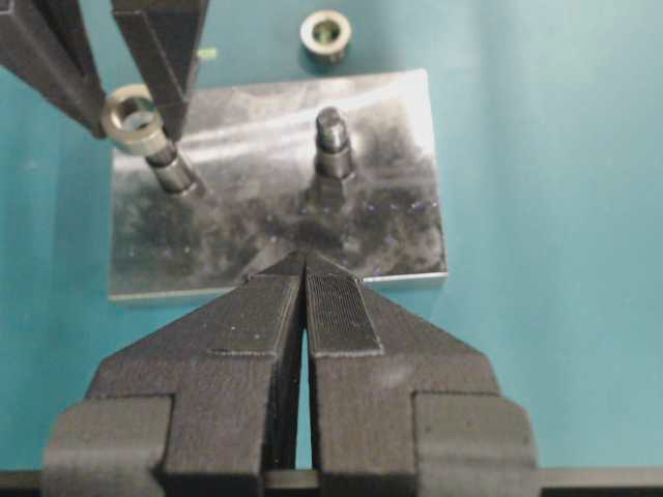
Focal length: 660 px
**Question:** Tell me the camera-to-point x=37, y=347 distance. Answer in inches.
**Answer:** Roughly 12.2 inches.

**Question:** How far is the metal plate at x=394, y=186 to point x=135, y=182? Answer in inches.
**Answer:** The distance is about 4.7 inches.

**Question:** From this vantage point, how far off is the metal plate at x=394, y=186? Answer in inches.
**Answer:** Estimated at 11.6 inches.

